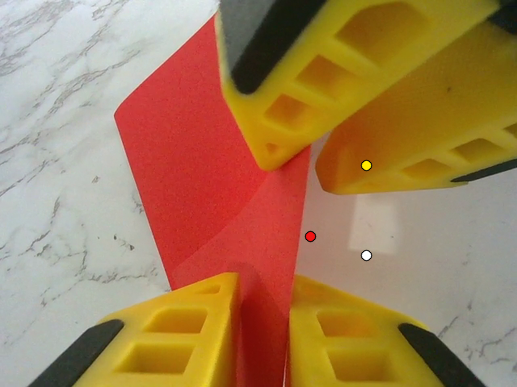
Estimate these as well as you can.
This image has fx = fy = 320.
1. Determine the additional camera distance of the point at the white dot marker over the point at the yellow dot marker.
Roughly 2.9 centimetres farther from the camera.
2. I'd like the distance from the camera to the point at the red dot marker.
Approximately 12.2 centimetres.
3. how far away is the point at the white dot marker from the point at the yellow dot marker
approx 4.3 centimetres
